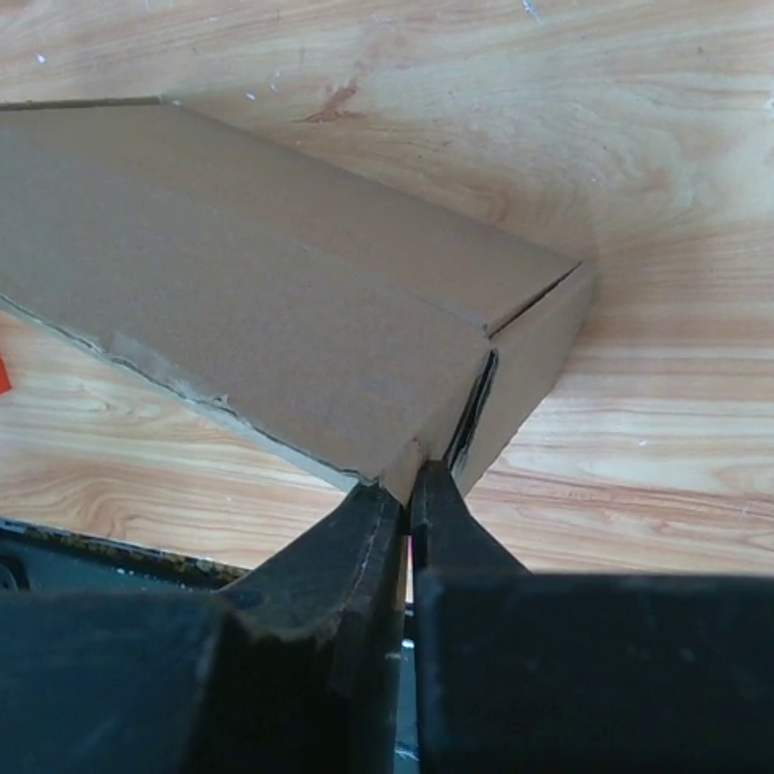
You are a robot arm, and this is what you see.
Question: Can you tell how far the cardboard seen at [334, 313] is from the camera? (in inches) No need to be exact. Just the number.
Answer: 6

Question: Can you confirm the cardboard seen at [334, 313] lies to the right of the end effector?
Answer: No

